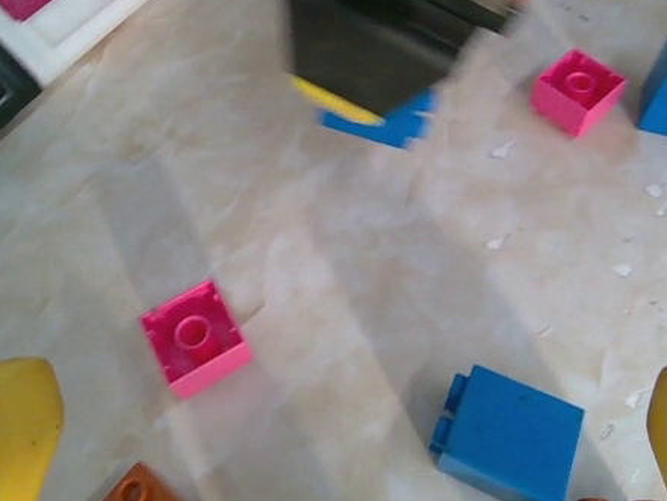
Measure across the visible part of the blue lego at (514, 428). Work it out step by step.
Real size: about 3.7 cm
Endpoints: (488, 492), (532, 387)
Size in pixels = sqrt((532 - 488)^2 + (492 - 387)^2) = 114 px
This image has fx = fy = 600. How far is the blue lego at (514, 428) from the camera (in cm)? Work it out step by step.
Distance = focal length * real size / size in pixels = 600 * 3.7 / 114 = 19.5 cm
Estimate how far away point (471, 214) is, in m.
0.274
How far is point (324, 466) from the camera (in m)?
0.216
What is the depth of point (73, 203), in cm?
28.7
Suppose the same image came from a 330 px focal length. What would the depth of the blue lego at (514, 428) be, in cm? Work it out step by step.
Distance = focal length * real size / size in pixels = 330 * 3.7 / 114 = 10.7 cm
